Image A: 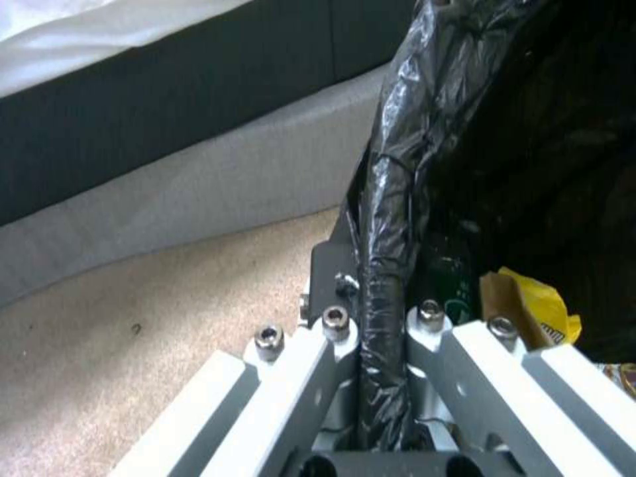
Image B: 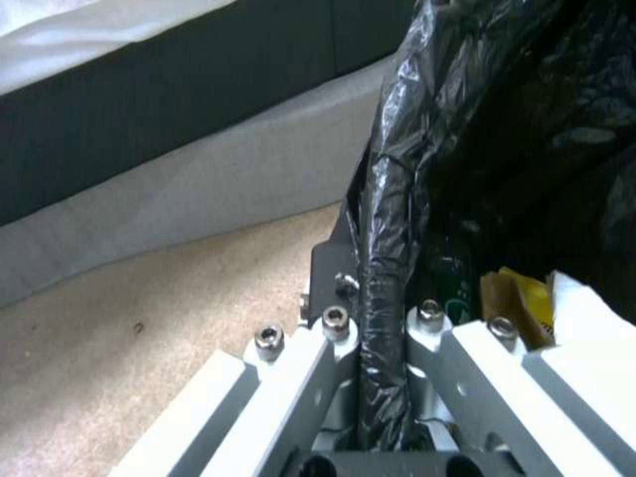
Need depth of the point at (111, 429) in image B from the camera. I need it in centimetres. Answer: 43.3
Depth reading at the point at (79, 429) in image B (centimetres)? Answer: 43.8
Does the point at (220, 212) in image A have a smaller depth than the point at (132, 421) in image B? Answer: Nope
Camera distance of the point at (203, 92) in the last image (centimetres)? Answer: 44.0
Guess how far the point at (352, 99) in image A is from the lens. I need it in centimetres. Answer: 52.4
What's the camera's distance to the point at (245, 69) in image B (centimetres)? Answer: 44.8
